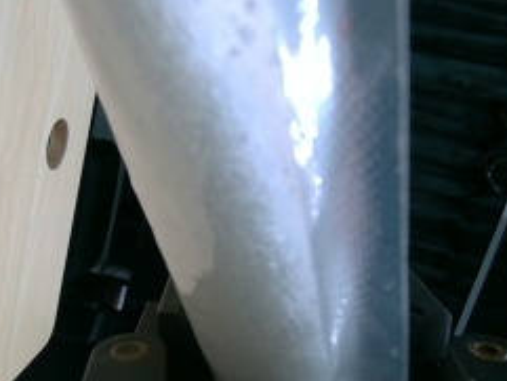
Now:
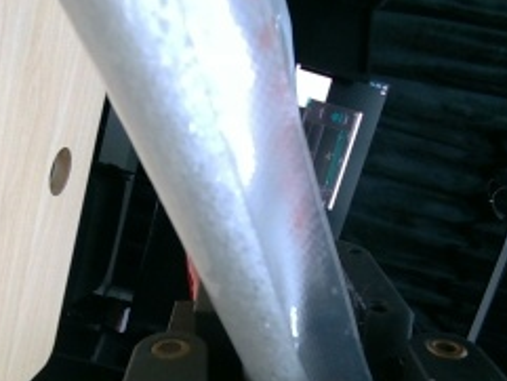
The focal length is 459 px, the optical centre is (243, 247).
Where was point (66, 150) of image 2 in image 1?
[62, 121]
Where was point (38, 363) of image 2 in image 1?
[40, 341]
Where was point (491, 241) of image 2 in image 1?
[487, 214]
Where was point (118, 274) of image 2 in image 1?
[115, 252]
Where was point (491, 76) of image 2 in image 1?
[490, 46]
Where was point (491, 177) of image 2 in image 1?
[489, 150]
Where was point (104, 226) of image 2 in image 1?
[99, 203]
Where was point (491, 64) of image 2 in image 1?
[490, 33]
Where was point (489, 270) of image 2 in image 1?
[485, 244]
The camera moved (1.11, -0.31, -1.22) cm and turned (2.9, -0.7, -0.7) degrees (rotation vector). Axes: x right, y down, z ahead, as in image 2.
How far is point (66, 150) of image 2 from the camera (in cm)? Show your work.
In image 1: (62, 121)
Lens distortion: small
With the camera's turn undone = (62, 121) rotated by (-2.9, 0.7, 0.7) degrees = (72, 144)
Parallax in x = 72 - 66 = 6 px, too small to triangulate
Depth ~ 45.7 cm
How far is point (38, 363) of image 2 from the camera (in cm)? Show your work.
In image 1: (40, 341)
Lens distortion: small
With the camera's turn undone = (40, 341) rotated by (-2.9, 0.7, 0.7) degrees = (43, 362)
Parallax in x = 43 - 38 = 5 px, too small to triangulate
Depth ~ 54.0 cm
